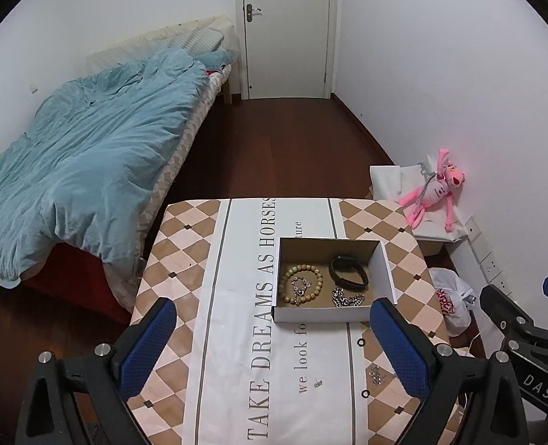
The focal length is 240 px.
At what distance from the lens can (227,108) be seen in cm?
206.3

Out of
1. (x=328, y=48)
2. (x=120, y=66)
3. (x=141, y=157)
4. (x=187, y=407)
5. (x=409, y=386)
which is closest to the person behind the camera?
(x=409, y=386)

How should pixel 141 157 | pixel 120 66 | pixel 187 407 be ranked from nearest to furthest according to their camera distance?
pixel 187 407
pixel 141 157
pixel 120 66

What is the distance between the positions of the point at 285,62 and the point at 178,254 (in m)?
2.211

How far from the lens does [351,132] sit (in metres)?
1.730

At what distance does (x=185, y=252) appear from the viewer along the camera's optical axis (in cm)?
44.0

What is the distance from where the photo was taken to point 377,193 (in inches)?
38.16

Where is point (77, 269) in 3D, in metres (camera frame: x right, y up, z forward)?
(-0.484, -0.111, 0.429)

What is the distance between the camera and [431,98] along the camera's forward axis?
0.816m

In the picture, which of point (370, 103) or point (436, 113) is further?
point (370, 103)

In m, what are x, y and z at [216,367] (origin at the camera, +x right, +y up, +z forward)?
(-0.085, -0.215, 0.299)

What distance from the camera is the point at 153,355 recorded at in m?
0.078

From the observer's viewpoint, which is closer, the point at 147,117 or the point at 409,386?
the point at 409,386

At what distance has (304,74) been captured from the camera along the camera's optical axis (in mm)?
2032

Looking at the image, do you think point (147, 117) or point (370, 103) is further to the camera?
point (370, 103)

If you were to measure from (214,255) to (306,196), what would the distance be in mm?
854

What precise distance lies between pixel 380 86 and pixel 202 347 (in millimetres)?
1643

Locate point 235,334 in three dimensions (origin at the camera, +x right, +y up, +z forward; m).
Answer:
(-0.060, -0.173, 0.336)

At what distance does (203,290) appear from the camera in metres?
0.386

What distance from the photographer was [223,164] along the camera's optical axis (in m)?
1.416

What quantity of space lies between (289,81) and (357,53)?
0.827 metres

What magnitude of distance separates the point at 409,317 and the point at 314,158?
125.0 centimetres

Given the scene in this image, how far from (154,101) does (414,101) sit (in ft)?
3.951
